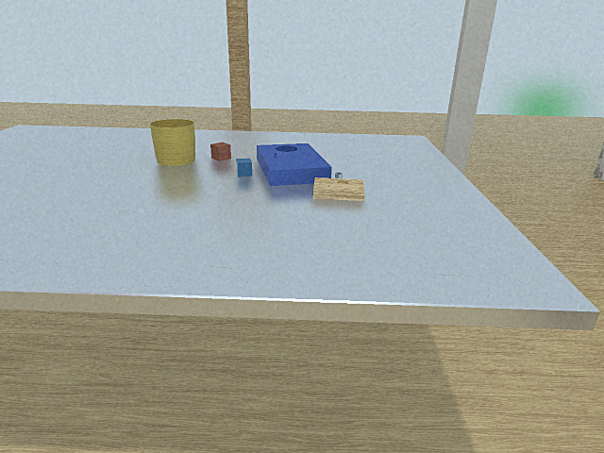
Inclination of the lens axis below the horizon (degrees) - 25°
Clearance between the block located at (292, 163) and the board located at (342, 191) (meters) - 0.014 m
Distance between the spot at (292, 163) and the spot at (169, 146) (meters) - 0.279 m
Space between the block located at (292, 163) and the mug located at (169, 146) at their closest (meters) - 0.140 m
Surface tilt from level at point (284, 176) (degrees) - 90°
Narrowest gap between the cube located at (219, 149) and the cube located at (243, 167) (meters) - 0.097 m
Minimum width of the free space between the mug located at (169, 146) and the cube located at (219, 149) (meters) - 0.034 m
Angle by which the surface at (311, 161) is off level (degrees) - 0°
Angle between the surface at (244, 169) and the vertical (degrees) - 0°
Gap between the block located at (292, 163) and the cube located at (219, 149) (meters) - 0.060 m
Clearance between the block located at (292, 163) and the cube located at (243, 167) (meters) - 0.026 m
